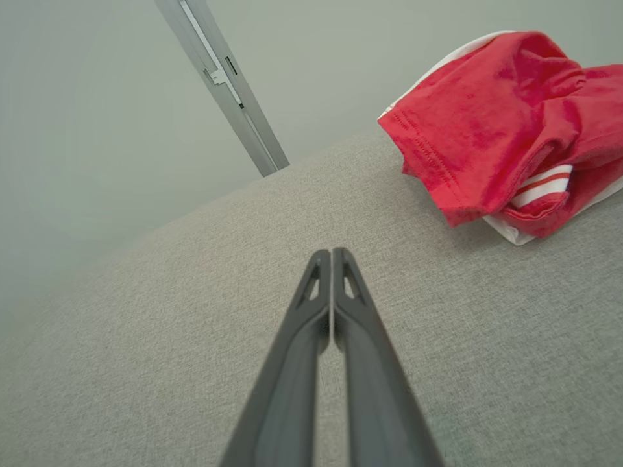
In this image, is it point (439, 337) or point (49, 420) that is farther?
point (49, 420)

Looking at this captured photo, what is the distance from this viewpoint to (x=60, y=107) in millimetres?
637

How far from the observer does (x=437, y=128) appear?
21.5cm

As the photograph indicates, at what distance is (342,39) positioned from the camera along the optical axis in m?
0.631

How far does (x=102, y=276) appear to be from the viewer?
16.39 inches

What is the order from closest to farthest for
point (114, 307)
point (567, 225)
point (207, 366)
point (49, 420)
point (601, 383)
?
point (601, 383) → point (567, 225) → point (207, 366) → point (49, 420) → point (114, 307)

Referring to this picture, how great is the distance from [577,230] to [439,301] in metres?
0.098

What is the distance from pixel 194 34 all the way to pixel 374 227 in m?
0.573

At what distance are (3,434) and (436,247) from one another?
0.399 meters

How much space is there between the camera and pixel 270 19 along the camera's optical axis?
1.967 feet

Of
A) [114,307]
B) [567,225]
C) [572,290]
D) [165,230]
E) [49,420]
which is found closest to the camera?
[572,290]

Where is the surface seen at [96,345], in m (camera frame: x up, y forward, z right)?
(-0.106, 0.300, -0.205)

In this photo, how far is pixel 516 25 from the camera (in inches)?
25.13

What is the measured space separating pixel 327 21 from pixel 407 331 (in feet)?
2.087

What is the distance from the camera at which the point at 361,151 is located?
1.275ft

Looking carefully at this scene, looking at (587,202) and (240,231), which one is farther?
(240,231)

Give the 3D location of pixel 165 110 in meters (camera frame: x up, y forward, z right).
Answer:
(0.258, 0.665, -0.307)

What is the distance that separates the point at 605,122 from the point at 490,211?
0.266 ft

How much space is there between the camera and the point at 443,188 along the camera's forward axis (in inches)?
8.22

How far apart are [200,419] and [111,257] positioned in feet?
1.172

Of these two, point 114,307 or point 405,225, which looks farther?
point 114,307

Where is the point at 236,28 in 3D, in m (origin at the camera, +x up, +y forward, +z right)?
(0.394, 0.603, -0.145)

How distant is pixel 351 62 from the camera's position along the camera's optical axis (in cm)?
65.8
